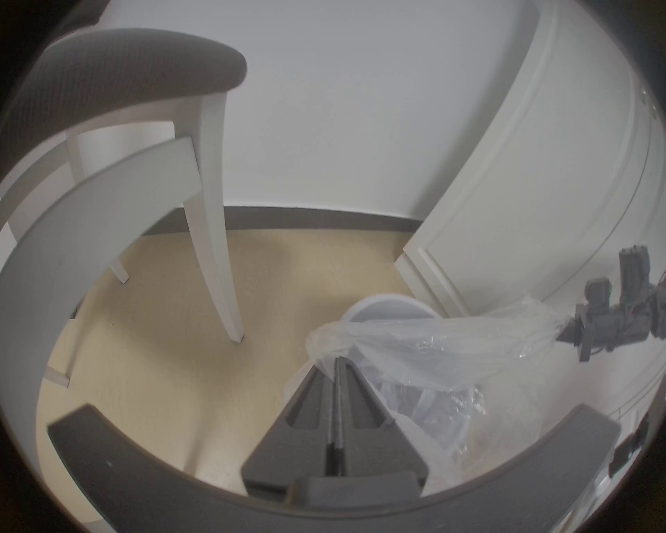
When you look at this photo, can you tell me which of the two, point (x=316, y=195) or point (x=462, y=283), is positioned farther away from the camera that took it? Return JSON.
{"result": "point (x=316, y=195)"}
When you look at this photo, can you tell me which of the two, point (x=352, y=245) or point (x=392, y=233), is positioned farther away from the camera that took it? Return JSON.
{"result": "point (x=392, y=233)"}
When you look at this photo, can you tell me which of the two, point (x=316, y=141) or point (x=401, y=150), is positioned farther away from the camera that took it? Return JSON.
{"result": "point (x=401, y=150)"}
what depth is point (x=324, y=138) at
Answer in centimetres. Return JSON.
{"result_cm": 43}
In the actual world, point (x=316, y=141) is how far from point (x=462, y=283) (centimetres)? Return JSON.
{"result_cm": 57}
